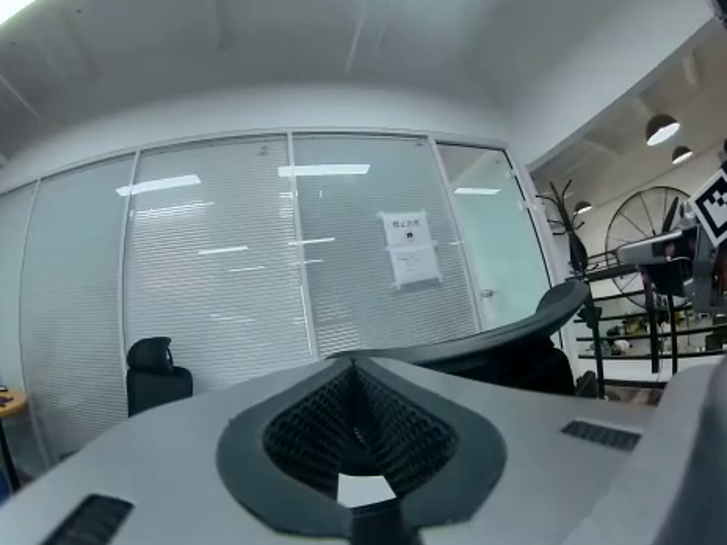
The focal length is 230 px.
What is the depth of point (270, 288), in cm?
120.2
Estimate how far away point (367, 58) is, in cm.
188.9
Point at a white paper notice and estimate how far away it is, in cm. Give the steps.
Position in the image: (409, 248)
Edge pixels: (402, 211), (418, 281)
Size in pixels = √((418 - 402)² + (281 - 211)²) = 72 px
True size ≈ 46.5 cm
Depth = focal length · true size / size in pixels = 230 · 46.5 / 72 = 148.5 cm
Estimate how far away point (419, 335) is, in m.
1.323
